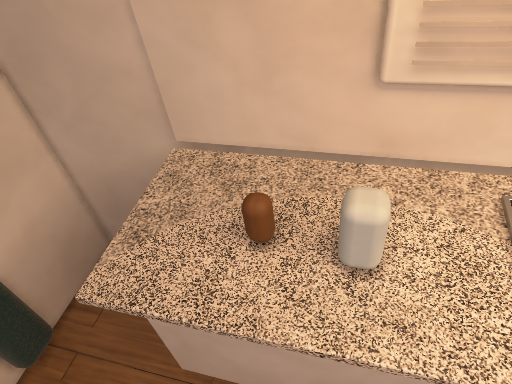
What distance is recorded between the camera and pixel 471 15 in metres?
0.919

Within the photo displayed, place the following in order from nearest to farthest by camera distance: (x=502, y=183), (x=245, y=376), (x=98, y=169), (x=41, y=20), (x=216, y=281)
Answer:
(x=216, y=281)
(x=502, y=183)
(x=41, y=20)
(x=245, y=376)
(x=98, y=169)

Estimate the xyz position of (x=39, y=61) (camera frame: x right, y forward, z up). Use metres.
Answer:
(-0.889, 1.508, 0.536)

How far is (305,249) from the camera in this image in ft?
3.656

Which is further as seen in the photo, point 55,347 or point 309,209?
point 55,347

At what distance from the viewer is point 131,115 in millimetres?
1586

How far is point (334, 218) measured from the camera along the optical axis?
1187mm

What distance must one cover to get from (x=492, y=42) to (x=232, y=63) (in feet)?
2.456

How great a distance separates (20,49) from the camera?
148.9 cm

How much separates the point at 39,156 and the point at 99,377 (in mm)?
1144

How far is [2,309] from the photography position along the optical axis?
1.621 metres

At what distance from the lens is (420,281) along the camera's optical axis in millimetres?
997

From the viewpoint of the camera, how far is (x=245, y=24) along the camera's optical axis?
1.139m

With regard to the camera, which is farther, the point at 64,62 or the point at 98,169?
the point at 98,169

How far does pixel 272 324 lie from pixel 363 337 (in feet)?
0.751

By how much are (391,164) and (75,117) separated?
4.586ft

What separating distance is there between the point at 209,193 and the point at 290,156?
0.387 meters

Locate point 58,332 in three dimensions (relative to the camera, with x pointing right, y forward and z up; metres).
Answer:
(-1.093, 2.034, -0.778)

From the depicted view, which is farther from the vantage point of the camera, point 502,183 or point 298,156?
point 298,156

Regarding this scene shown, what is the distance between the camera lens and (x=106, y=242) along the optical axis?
7.915 ft

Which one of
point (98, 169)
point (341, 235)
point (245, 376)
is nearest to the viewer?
point (341, 235)

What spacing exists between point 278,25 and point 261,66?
5.88 inches

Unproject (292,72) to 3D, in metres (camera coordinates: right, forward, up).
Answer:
(0.120, 1.211, 0.394)
